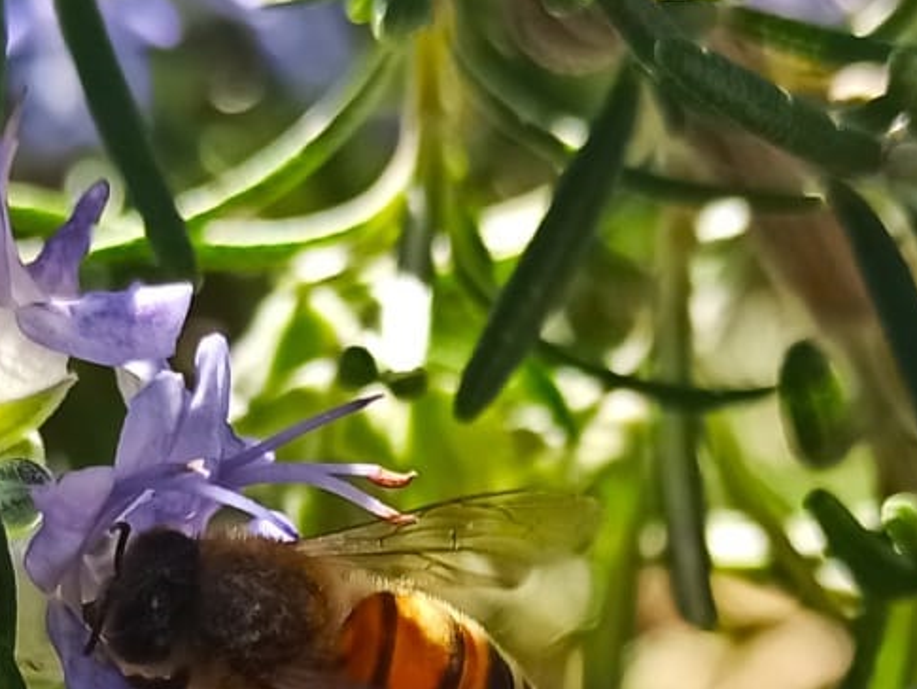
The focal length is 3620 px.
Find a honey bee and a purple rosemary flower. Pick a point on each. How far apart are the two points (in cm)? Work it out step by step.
Honey bee: at (348, 648), depth ~ 10.8 cm
Purple rosemary flower: at (167, 494), depth ~ 9.5 cm
Gap across the image ~ 0.6 cm
Depth gap = 10.8 - 9.5 = 1.3 cm
Distance = sqrt(gap across the image**2 + depth gap**2) = sqrt(0.6**2 + 1.3**2) = 1.4 cm
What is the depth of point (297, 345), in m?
0.133
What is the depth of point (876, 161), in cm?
10.5
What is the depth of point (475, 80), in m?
0.121
